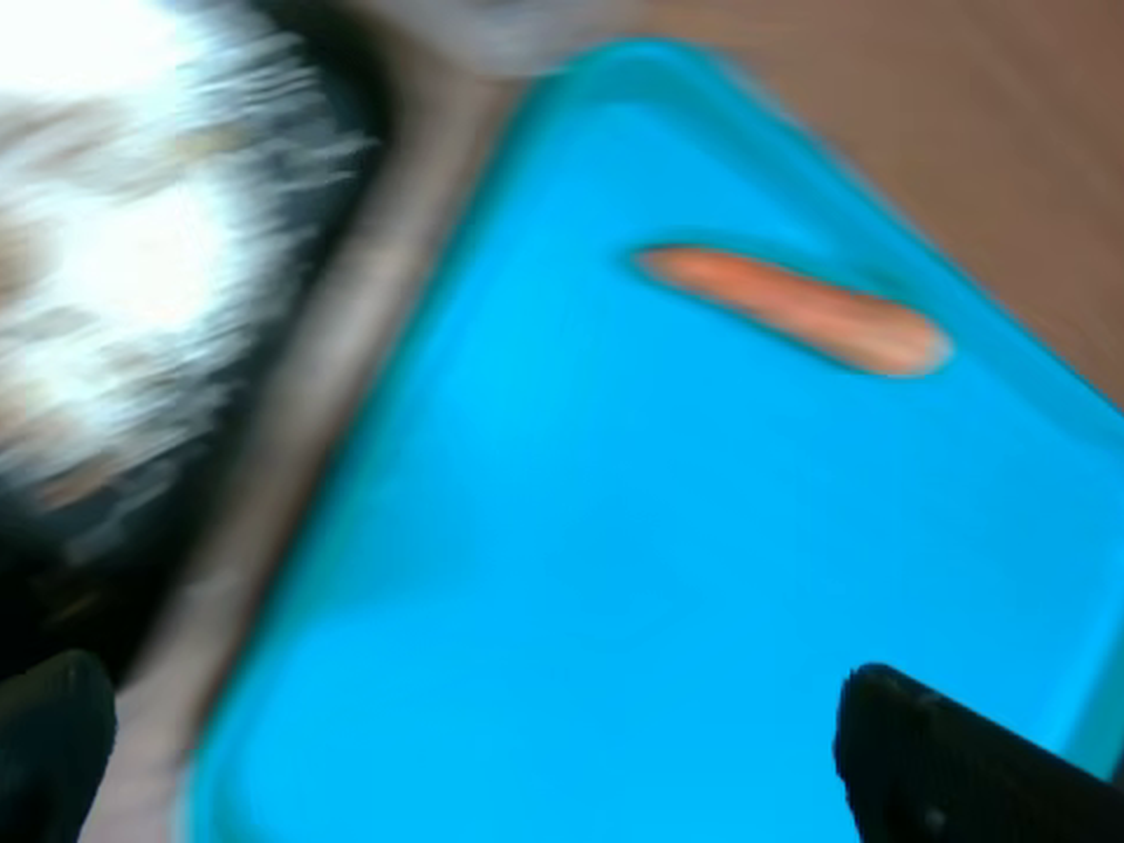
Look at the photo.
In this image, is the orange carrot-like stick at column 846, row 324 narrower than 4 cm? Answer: yes
